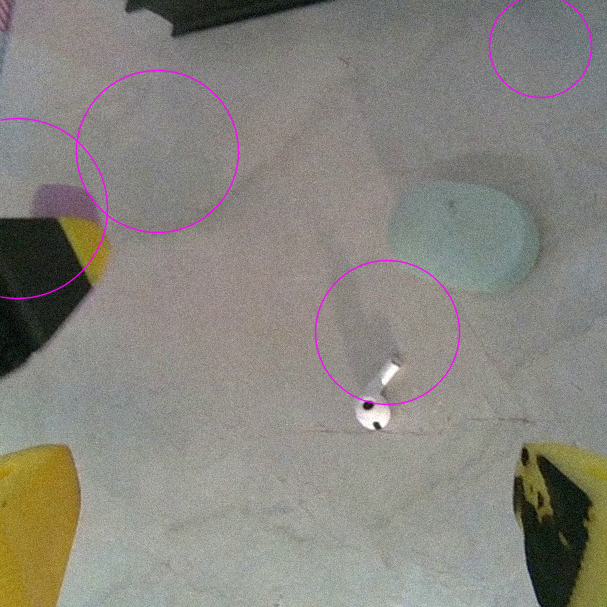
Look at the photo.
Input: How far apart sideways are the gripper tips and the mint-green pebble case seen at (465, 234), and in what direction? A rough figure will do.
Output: 7 cm right.
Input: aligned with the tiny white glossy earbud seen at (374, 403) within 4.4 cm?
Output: No.
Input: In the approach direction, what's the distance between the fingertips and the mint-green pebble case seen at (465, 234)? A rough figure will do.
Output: 13 cm.
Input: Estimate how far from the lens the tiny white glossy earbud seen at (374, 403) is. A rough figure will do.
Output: 25 cm.
